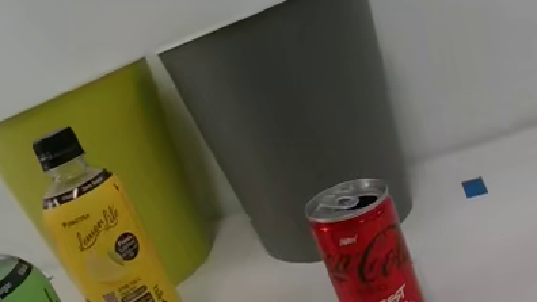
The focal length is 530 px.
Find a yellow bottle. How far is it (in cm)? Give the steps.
Location: (91, 224)
Opposite edges: (74, 279), (148, 241)
Span in pixels = √((148 - 74)² + (279 - 241)²) = 83 px
Physical span ≈ 5.8 cm
Depth = focal length · physical span / span in pixels = 530 · 5.8 / 83 = 37.0 cm
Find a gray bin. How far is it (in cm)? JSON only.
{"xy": [284, 106], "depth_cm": 43.3}
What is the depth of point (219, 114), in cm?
45.7
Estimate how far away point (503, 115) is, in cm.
57.9
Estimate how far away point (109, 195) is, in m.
0.367
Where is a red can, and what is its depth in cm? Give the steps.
Location: (361, 239)
Opposite edges: (333, 282), (409, 253)
Span in pixels = √((409 - 333)² + (282 - 253)²) = 81 px
Physical span ≈ 5.0 cm
Depth = focal length · physical span / span in pixels = 530 · 5.0 / 81 = 32.7 cm
